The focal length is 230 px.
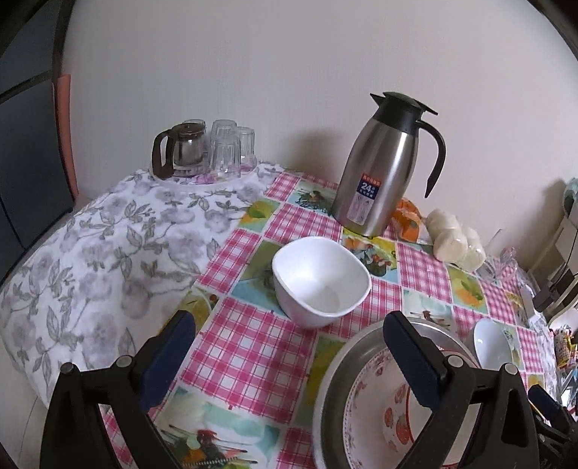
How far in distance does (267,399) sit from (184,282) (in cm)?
18.2

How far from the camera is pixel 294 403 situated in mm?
191

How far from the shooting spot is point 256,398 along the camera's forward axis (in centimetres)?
18.9

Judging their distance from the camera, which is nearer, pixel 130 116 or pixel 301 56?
pixel 301 56

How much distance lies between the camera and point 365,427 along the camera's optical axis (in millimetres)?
148

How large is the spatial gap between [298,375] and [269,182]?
41.3 cm

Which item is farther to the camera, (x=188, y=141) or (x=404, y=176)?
(x=188, y=141)

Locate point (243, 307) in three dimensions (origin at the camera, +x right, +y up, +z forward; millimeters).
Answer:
(-56, -90, 271)

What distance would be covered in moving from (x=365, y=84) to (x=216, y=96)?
400 mm

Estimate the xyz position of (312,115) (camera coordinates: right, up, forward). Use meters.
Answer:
(0.058, 0.301, 0.528)

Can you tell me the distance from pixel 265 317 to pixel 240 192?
0.29m

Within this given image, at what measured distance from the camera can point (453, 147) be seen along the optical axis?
0.46m

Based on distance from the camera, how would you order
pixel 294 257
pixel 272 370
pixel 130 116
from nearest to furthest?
pixel 272 370, pixel 294 257, pixel 130 116

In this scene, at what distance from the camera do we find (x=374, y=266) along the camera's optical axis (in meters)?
0.37

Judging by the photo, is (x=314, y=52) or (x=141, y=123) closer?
(x=314, y=52)

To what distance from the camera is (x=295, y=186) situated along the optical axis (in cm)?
52.7

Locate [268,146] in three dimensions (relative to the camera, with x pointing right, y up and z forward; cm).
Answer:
(-5.7, 24.3, 60.2)

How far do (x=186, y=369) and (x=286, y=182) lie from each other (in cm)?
44.2

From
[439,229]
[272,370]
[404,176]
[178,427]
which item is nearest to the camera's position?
[178,427]

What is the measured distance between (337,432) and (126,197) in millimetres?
518

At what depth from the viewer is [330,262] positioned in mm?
309

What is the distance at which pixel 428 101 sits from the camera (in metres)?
0.42

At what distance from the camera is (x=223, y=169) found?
0.48m
